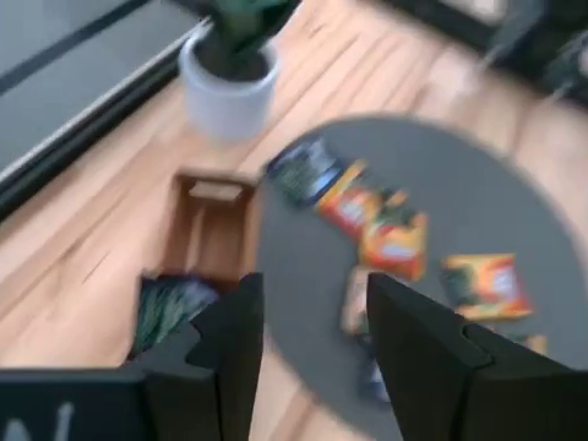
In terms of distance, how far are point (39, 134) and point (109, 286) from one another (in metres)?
1.303

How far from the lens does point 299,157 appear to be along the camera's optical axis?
423mm

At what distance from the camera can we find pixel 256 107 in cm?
40.0

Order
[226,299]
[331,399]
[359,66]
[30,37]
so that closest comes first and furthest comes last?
[226,299] < [331,399] < [359,66] < [30,37]

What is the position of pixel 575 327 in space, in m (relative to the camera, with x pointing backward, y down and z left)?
(-0.399, 0.107, -0.280)

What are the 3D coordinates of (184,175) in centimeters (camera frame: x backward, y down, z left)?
(-32.5, -3.7, 9.1)

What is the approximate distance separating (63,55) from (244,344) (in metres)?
1.858

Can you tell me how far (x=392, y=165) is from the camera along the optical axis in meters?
0.456

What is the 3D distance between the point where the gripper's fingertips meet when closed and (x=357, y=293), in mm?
259

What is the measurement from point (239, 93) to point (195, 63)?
56 millimetres

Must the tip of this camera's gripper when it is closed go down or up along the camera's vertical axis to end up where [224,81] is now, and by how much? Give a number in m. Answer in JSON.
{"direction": "up", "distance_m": 0.154}

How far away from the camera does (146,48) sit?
1656 millimetres

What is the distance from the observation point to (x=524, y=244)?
43.8 cm

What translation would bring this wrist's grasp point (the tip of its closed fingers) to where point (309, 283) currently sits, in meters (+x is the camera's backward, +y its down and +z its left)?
(-0.258, 0.038, -0.007)

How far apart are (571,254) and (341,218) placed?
0.265 m

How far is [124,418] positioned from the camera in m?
0.034

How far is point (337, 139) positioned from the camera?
0.458 meters

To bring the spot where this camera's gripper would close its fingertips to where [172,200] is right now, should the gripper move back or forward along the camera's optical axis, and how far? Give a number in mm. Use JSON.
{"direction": "forward", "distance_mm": 215}

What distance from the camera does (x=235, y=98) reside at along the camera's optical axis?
0.377 meters

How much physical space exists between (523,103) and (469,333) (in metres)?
0.602

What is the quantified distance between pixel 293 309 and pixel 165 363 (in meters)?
0.299

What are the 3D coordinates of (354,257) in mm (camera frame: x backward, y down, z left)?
(-389, 37, -59)

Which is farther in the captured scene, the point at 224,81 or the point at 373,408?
the point at 224,81

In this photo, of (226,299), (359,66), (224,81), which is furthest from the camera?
(359,66)

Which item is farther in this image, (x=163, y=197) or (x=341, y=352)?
(x=163, y=197)

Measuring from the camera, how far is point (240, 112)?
1.297ft

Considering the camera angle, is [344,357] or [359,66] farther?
[359,66]
